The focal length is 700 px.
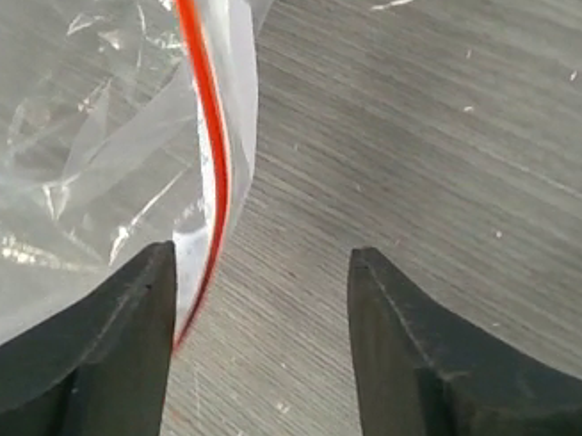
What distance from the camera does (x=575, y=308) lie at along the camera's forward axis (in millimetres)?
267

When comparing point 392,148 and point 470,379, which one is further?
point 392,148

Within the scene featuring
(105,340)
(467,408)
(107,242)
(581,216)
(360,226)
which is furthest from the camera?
(107,242)

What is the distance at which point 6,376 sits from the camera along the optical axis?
0.080m

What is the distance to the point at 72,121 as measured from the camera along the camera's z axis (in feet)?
1.206

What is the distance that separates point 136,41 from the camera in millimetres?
362

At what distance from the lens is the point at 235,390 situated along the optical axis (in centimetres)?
30.9

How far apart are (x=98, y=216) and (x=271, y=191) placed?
9.4 cm

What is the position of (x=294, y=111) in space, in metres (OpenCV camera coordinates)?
(0.002, -0.050, 0.323)

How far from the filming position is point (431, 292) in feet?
0.943

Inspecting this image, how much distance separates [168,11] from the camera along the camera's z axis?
359 millimetres

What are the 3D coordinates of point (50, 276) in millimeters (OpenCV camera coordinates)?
(-122, 30, 354)

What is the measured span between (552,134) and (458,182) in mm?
42

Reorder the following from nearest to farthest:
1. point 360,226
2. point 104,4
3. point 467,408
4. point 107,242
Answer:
point 467,408
point 360,226
point 107,242
point 104,4

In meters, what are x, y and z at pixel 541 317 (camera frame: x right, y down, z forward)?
(0.096, 0.038, 0.271)

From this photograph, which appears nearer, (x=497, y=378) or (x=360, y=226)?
(x=497, y=378)

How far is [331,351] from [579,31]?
16.7 centimetres

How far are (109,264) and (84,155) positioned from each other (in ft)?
0.199

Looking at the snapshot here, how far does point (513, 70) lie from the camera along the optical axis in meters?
0.291

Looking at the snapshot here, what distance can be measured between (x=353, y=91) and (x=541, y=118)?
81 millimetres

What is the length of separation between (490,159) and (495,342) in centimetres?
20.5

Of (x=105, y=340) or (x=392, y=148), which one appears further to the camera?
(x=392, y=148)

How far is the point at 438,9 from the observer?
30.7 centimetres
